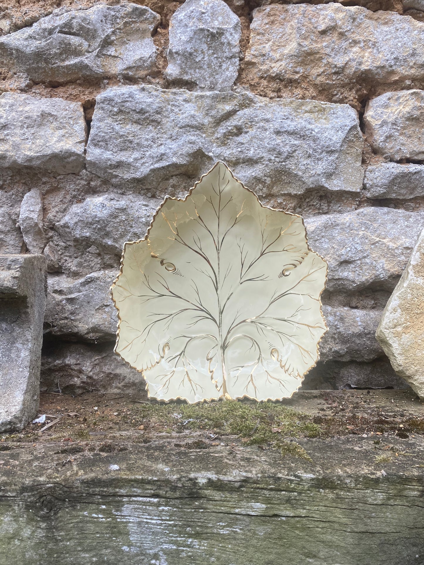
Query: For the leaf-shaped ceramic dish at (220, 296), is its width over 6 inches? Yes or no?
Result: Yes
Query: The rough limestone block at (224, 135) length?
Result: 13.1 inches
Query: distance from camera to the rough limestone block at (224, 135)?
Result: 26.4 inches
